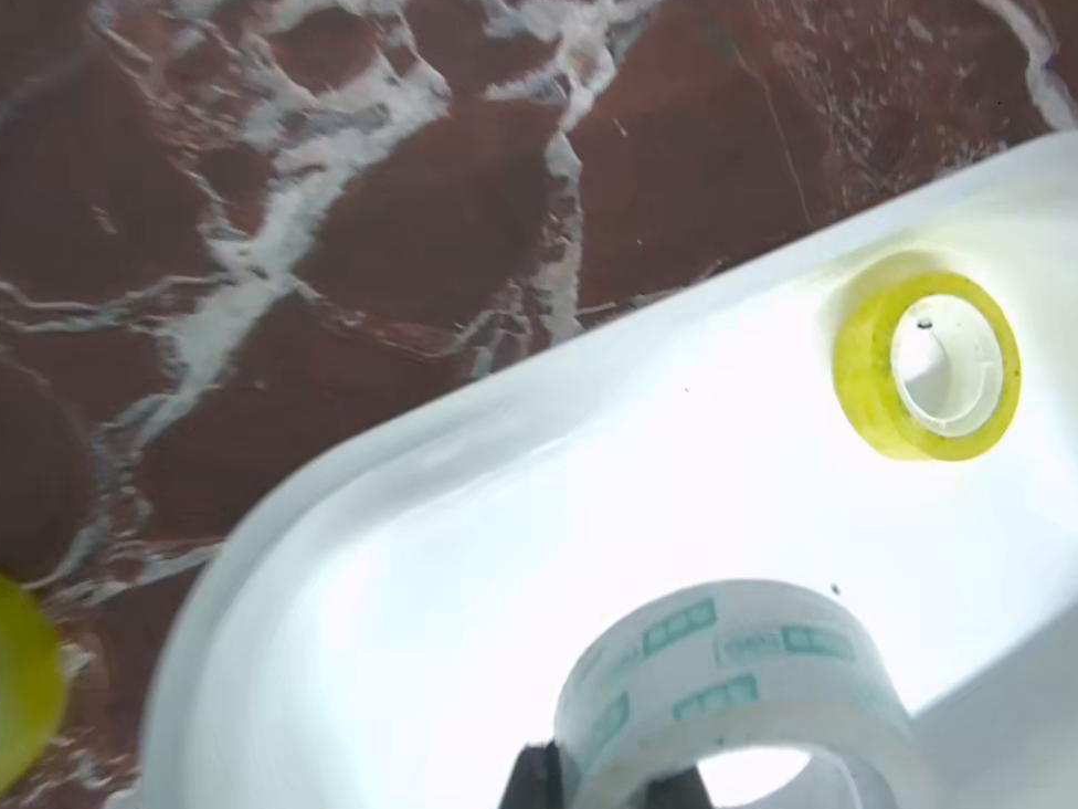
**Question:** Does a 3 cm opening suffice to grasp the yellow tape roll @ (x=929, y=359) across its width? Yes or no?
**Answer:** No

